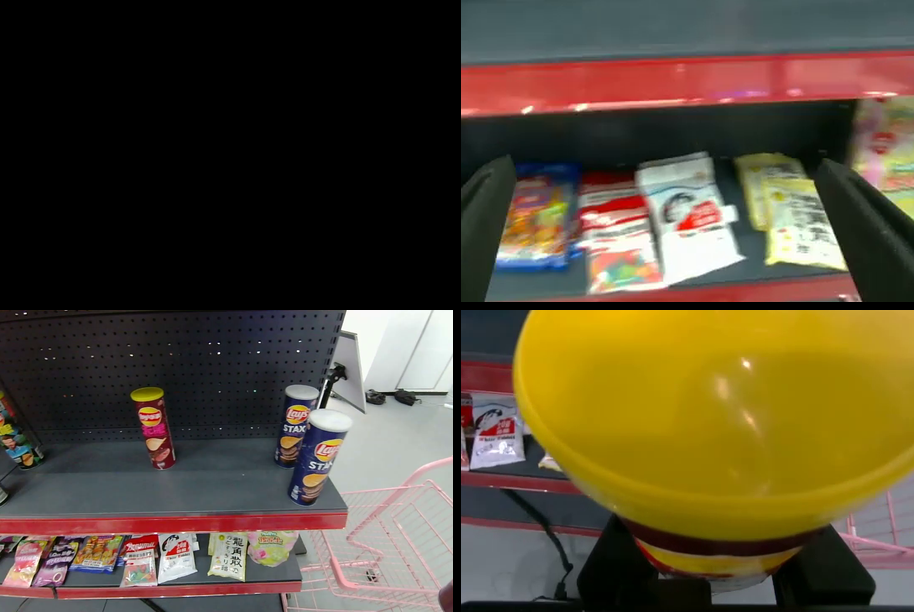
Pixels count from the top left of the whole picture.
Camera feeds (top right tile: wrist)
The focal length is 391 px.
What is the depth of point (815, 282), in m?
0.65
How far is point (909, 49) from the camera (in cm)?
34.0
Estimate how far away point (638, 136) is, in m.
0.76
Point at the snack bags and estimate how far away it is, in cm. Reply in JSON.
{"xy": [674, 225], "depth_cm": 66.3}
